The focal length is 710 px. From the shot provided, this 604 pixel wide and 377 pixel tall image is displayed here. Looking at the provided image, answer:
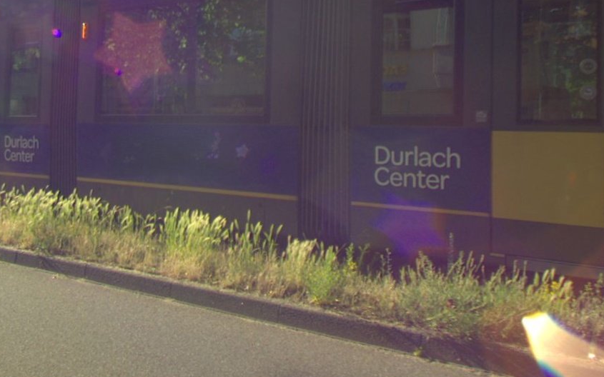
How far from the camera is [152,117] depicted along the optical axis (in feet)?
23.4

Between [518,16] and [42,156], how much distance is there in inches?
218

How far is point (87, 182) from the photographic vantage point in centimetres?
772

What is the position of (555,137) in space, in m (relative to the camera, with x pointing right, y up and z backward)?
(1.68, 0.35, -5.20)

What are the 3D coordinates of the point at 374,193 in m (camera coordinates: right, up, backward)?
(0.56, -0.03, -5.90)

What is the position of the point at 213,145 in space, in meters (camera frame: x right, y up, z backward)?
(-0.84, 0.39, -6.74)

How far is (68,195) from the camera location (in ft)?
23.3

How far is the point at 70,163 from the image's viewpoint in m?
7.84

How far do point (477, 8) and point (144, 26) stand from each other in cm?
609

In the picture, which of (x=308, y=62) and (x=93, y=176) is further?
(x=93, y=176)

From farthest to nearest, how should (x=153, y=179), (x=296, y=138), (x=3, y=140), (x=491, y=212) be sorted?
1. (x=3, y=140)
2. (x=153, y=179)
3. (x=296, y=138)
4. (x=491, y=212)

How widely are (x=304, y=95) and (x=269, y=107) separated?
0.41 meters

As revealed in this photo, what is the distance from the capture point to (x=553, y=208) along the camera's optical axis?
5224 mm

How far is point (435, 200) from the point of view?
565 centimetres

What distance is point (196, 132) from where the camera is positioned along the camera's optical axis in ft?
22.5

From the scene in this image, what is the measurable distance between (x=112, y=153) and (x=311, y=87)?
99.5 inches

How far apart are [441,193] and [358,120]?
861 mm

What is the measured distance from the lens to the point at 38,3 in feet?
26.7

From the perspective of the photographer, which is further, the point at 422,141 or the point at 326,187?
the point at 326,187

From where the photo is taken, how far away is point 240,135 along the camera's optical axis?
21.5 ft

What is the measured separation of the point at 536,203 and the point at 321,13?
2.24m

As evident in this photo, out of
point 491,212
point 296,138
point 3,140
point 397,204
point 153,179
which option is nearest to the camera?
point 491,212

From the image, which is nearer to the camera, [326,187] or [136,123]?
[326,187]
